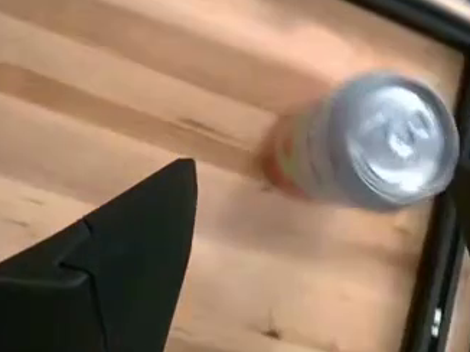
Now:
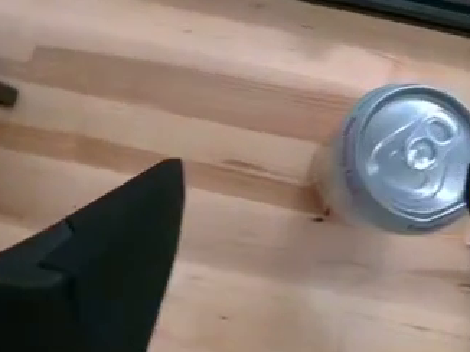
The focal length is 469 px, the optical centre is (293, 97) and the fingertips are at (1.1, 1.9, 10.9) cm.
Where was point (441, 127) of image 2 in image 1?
[421, 120]
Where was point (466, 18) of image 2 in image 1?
[428, 19]
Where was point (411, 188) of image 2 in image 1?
[390, 171]
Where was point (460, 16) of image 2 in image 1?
[423, 17]
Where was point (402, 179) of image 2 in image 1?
[383, 162]
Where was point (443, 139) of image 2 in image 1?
[421, 131]
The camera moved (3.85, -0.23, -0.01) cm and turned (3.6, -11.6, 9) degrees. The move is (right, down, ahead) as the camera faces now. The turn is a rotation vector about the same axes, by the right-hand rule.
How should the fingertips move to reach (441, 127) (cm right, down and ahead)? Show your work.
In image 1: (421, 120)
Lens distortion: small
Corrected for the turn = (421, 120) rotated by (-3.6, 11.6, -9) degrees = (536, 123)
Disparity in x = 536 − 441 = 95 px
Pixels from centre = 536 − 293 = 243 px
Depth = (focal length × move right − pixels from centre × move ahead) ÷ disparity = (469 × 3.85 − 243 × (-0.01)) ÷ 95 = (1805.65 − (-2.43)) ÷ 95 = 1808.08 ÷ 95 = 19.0 cm
Right of the camera = (x − centre x) × depth ÷ focal length = (441 − 293) × 19.0 ÷ 469 = 6.0 cm
Down from the camera = (y − centre y) × depth ÷ focal length = (127 − 97) × 19.0 ÷ 469 = 1.2 cm
From the fingertips = (right, down, depth) − fingertips = (6.0, 1.2, 19.0) − (1.1, 1.9, 10.9) = (4.9, -0.7, 8.1) cm
Would the fingertips close on that exact spot? no
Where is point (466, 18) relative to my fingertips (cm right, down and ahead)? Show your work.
In image 1: (428, 19)
Lens distortion: small
Corrected for the turn = (428, 19) rotated by (-3.6, 11.6, -9) degrees = (523, 15)
Disparity in x = 523 − 466 = 57 px
Pixels from centre = 523 − 293 = 230 px
Depth = (focal length × move right − pixels from centre × move ahead) ÷ disparity = (469 × 3.85 − 230 × (-0.01)) ÷ 57 = (1805.65 − (-2.3)) ÷ 57 = 1807.95 ÷ 57 = 31.7 cm
Right of the camera = (x − centre x) × depth ÷ focal length = (466 − 293) × 31.7 ÷ 469 = 11.7 cm
Down from the camera = (y − centre y) × depth ÷ focal length = (18 − 97) × 31.7 ÷ 469 = -5.3 cm
From the fingertips = (right, down, depth) − fingertips = (11.7, -5.3, 31.7) − (1.1, 1.9, 10.9) = (10.6, -7.2, 20.8) cm
Would the fingertips close on that exact spot? no
